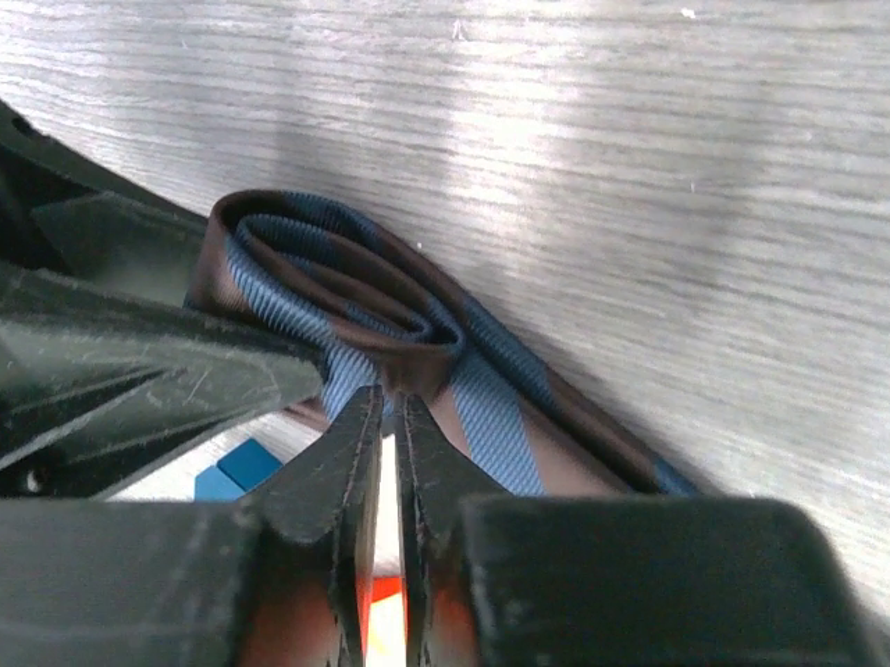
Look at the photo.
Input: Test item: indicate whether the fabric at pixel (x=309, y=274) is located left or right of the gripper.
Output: left
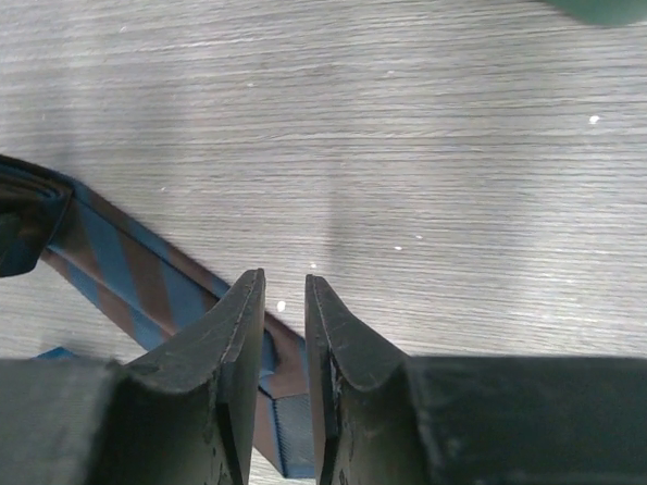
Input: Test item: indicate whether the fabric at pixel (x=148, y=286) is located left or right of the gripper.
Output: left
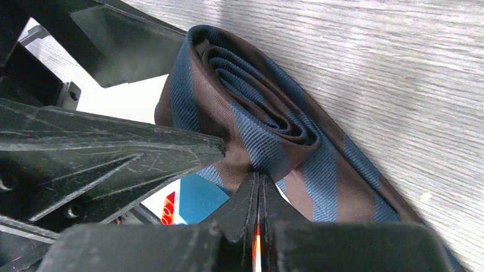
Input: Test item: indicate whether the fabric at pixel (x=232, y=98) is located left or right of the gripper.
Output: left
